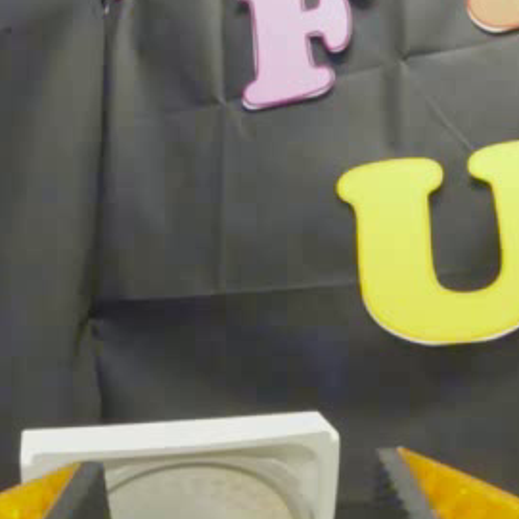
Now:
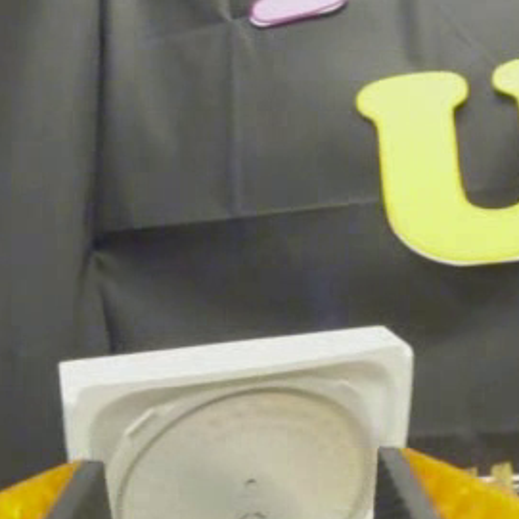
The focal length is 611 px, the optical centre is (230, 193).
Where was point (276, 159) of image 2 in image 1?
[262, 237]
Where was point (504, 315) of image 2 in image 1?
[473, 391]
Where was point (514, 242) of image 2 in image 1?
[483, 323]
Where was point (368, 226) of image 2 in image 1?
[345, 306]
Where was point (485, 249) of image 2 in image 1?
[454, 330]
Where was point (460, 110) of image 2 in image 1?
[435, 195]
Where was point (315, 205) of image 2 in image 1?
[295, 285]
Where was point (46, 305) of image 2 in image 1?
[41, 368]
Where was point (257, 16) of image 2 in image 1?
[248, 99]
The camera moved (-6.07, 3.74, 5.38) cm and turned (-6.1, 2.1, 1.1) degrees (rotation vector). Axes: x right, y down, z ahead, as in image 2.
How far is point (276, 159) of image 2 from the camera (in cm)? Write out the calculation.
In image 1: (262, 237)
Lens distortion: too large to triangulate
Estimated depth ≈ 103.6 cm
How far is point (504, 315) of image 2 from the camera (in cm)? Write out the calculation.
In image 1: (473, 391)
Lens distortion: too large to triangulate
Estimated depth ≈ 80.0 cm
